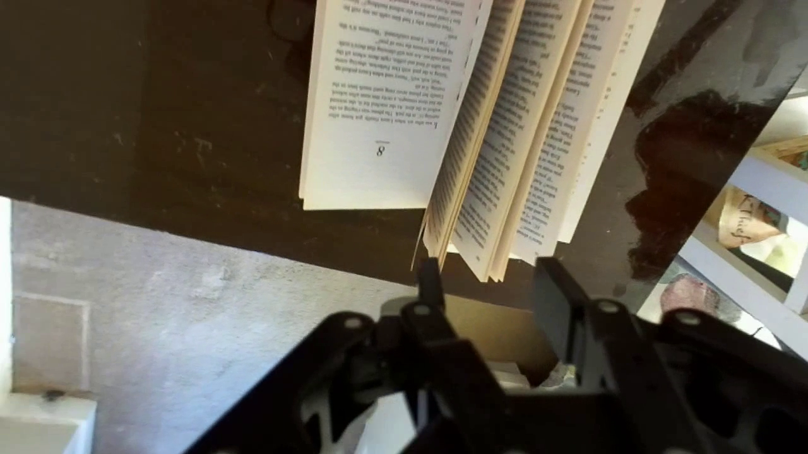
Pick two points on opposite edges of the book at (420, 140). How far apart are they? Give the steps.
Real size ≈ 21.5 cm
Edge pixels: (304, 140), (609, 140)
Size in pixels = 609 − 304 = 305 px
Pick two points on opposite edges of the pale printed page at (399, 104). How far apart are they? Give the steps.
Real size ≈ 10.4 cm
Edge pixels: (314, 96), (457, 110)
Size in pixels = √((457 − 314)² + (110 − 96)²) = 144 px
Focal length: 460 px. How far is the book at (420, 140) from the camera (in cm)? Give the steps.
Depth = focal length × real size / size in pixels = 460 × 21.5 / 305 = 32.4 cm
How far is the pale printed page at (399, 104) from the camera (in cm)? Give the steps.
Depth = focal length × real size / size in pixels = 460 × 10.4 / 144 = 33.2 cm
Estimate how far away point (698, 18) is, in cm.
36.0
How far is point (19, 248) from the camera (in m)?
1.197
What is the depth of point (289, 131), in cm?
34.6
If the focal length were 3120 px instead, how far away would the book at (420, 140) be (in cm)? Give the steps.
Depth = focal length × real size / size in pixels = 3120 × 21.5 / 305 = 219.9 cm
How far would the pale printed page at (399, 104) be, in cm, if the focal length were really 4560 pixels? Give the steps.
Depth = focal length × real size / size in pixels = 4560 × 10.4 / 144 = 329.3 cm
